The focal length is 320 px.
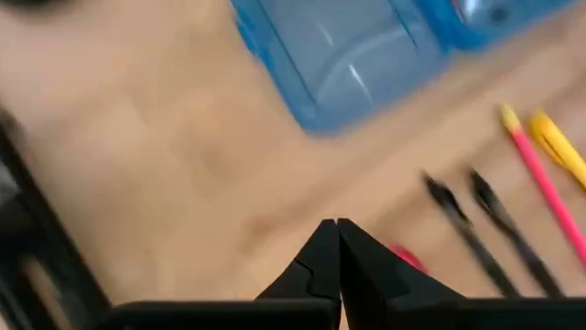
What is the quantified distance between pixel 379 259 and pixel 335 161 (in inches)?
8.15

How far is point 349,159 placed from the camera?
27.7 cm

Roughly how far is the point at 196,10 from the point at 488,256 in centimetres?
33.8

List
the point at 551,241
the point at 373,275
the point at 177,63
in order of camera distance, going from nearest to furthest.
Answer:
the point at 373,275 → the point at 551,241 → the point at 177,63

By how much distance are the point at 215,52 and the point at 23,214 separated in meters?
0.21

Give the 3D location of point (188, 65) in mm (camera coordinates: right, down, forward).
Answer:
(-97, -92, 302)

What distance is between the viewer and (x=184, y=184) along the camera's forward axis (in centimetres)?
29.5

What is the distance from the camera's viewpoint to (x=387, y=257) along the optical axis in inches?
2.94

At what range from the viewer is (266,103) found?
0.950 ft

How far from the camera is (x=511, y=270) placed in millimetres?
252

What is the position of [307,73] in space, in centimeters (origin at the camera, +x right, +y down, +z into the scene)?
(1.3, -8.0, 28.3)

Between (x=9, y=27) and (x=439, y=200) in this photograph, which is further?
(x=9, y=27)

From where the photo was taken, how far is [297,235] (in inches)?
10.95

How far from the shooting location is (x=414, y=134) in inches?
10.65

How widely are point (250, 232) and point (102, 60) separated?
21.9 cm

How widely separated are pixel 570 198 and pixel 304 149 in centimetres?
22.1

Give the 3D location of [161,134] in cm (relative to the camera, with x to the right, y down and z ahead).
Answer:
(-12.2, -2.8, 30.1)

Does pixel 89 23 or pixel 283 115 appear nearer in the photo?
pixel 283 115

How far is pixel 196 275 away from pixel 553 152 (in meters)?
0.32

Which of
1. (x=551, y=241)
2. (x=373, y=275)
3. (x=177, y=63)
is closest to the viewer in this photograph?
(x=373, y=275)

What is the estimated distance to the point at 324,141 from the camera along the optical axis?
0.28 metres

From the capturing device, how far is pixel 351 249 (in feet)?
0.27
